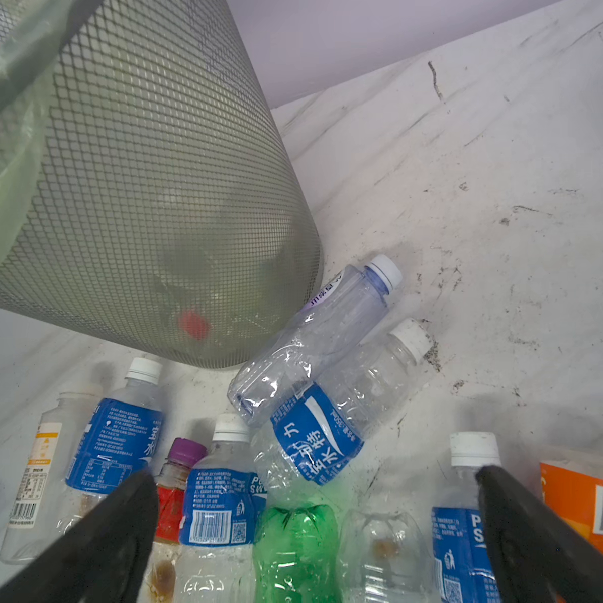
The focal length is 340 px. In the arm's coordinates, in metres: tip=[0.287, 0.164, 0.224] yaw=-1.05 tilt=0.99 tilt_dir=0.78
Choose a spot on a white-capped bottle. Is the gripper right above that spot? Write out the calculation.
White-capped bottle: pixel (343, 312)
Where the gripper would land: (406, 479)
Gap right in the image ≈ -0.030 m
Gap up in the image ≈ 0.120 m
Image right, in the arm's axes = (cos(yaw), sin(yaw)) = (cos(-1.05), sin(-1.05)) = (0.498, -0.867)
Image up, in the arm's axes = (-sin(yaw), cos(yaw)) = (0.867, 0.498)
Move = gap right × image right + gap up × image up = -0.030 × (0.498, -0.867) + 0.120 × (0.867, 0.498) = (0.089, 0.086) m
Goal = tip + move = (0.287, 0.164) + (0.089, 0.086) = (0.376, 0.250) m
Length of the move = √(0.089² + 0.086²) = 0.124 m
Lined up (within 0.02 m)? 0.124 ≥ 0.02, so no
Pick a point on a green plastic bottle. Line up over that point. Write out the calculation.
Green plastic bottle: pixel (296, 543)
Where the gripper would land: (406, 479)
Gap right in the image ≈ -0.072 m
Gap up in the image ≈ -0.036 m
Image right, in the arm's axes = (cos(yaw), sin(yaw)) = (cos(-1.05), sin(-1.05)) = (0.498, -0.867)
Image up, in the arm's axes = (-sin(yaw), cos(yaw)) = (0.867, 0.498)
Move = gap right × image right + gap up × image up = -0.072 × (0.498, -0.867) + (-0.036) × (0.867, 0.498) = (-0.067, 0.044) m
Goal = tip + move = (0.287, 0.164) + (-0.067, 0.044) = (0.220, 0.208) m
Length of the move = √((-0.067)² + 0.044²) = 0.080 m
Already lined up (within 0.02 m)? 0.080 ≥ 0.02, so no
